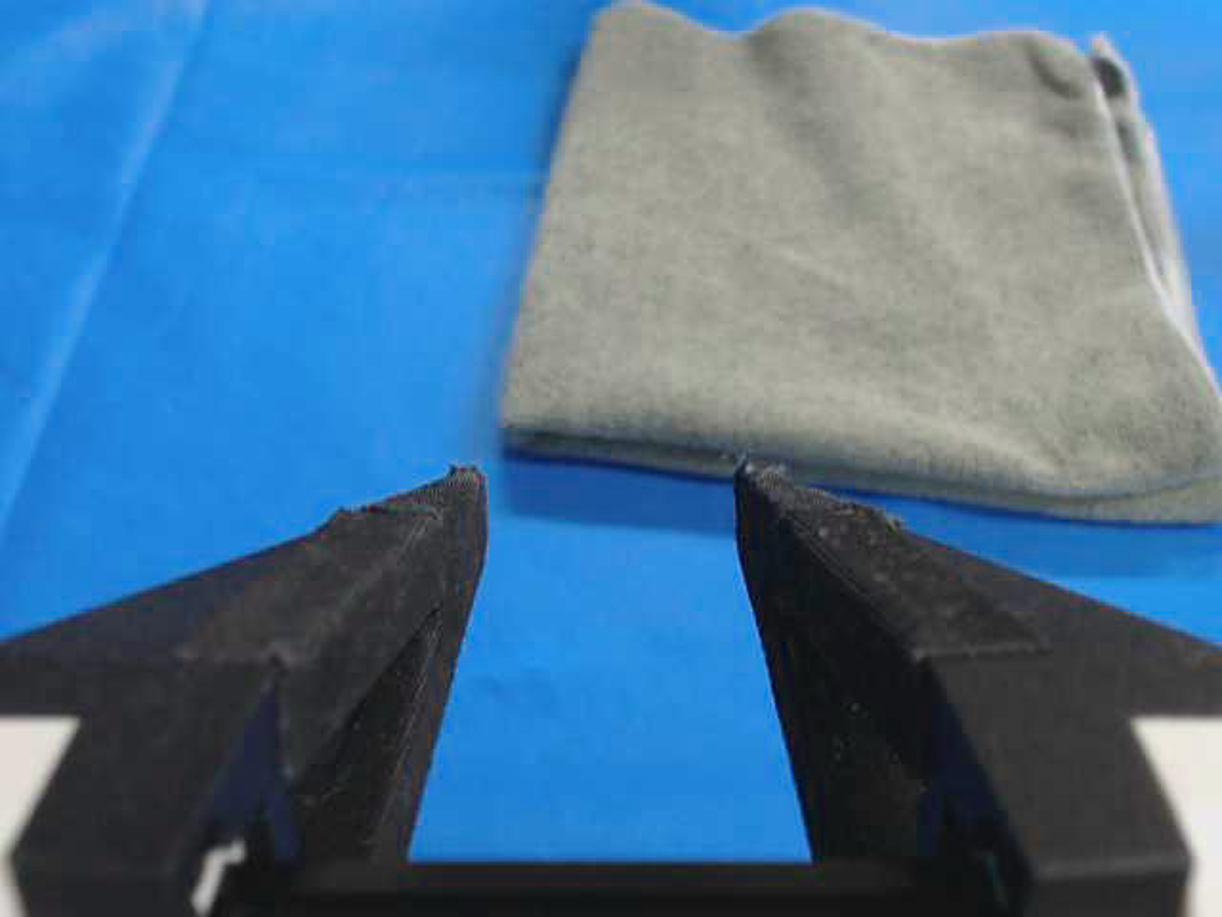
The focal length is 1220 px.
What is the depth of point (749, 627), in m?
0.36
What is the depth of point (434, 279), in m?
0.45
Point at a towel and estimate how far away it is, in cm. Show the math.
Pixel: (860, 268)
Endpoints: (543, 213), (1187, 292)
Apparent span = sqrt((1187 - 543)^2 + (292 - 213)^2) = 649 px
Actual span: about 23.3 cm
Depth = focal length * actual span / apparent span = 1220 * 23.3 / 649 = 43.8 cm
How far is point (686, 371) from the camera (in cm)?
39.2
